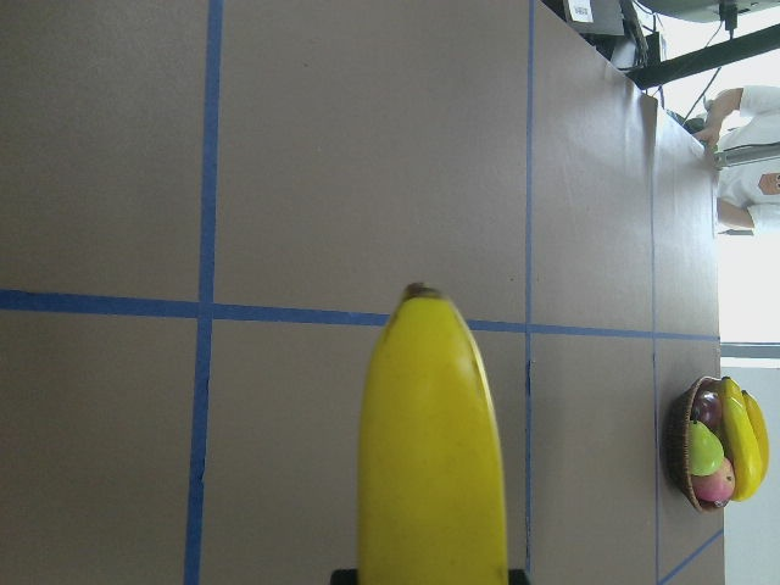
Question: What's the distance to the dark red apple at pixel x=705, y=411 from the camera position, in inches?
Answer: About 36.5 inches from the camera.

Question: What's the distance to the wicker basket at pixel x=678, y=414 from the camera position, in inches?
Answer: About 37.0 inches from the camera.

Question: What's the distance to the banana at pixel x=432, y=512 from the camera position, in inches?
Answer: About 5.1 inches from the camera.

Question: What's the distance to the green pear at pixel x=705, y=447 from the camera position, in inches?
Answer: About 35.2 inches from the camera.

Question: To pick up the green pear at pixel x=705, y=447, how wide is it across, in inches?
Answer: Around 2.2 inches across.

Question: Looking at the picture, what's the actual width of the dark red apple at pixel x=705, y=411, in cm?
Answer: Somewhere near 5.0 centimetres.

